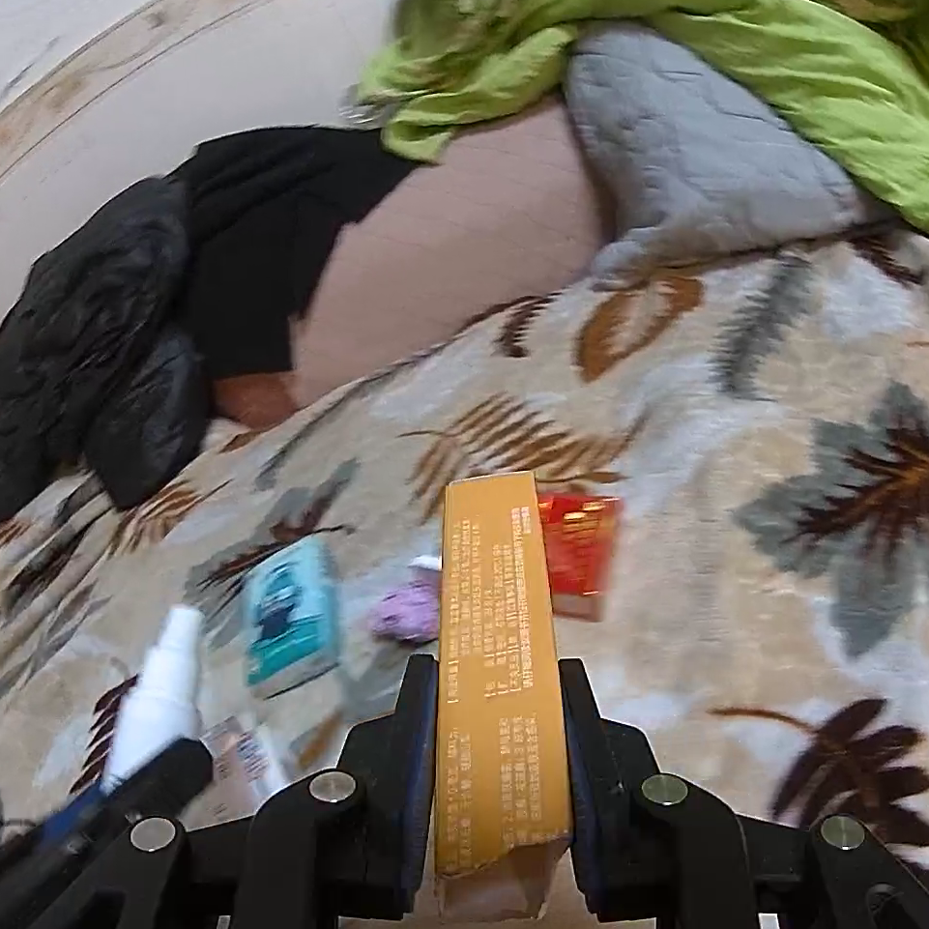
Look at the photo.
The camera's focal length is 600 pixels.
Question: Is the yellow carton at 502,770 farther from the camera than the red wrapper at 577,521, or is it the other way around?
Answer: the red wrapper

Question: How wide do my fingers need to spread to hold the yellow carton at 502,770? Use cm.
Answer: 2.2 centimetres

Question: How far into the scene is the green quilt at 878,90, counting from the camera? Use cm.
Answer: 34.9 centimetres

